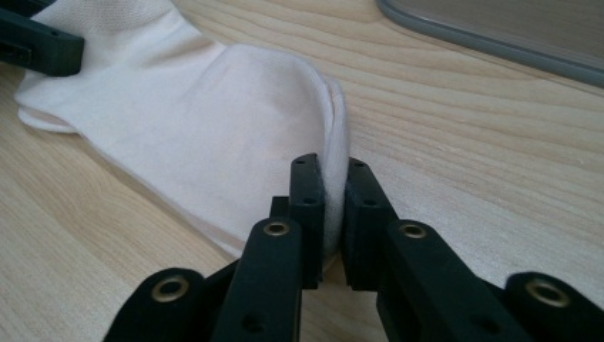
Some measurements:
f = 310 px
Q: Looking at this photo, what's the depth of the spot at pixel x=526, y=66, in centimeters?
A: Maybe 13.7 cm.
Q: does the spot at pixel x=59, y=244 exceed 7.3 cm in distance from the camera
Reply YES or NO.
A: YES
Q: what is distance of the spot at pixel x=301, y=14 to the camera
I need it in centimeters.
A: It's 17.4 cm away.
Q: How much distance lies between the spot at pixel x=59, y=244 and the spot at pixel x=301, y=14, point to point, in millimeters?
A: I get 159 mm.
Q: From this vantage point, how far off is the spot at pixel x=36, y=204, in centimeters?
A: Roughly 12.9 cm from the viewpoint.
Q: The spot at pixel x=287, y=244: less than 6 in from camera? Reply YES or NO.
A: YES
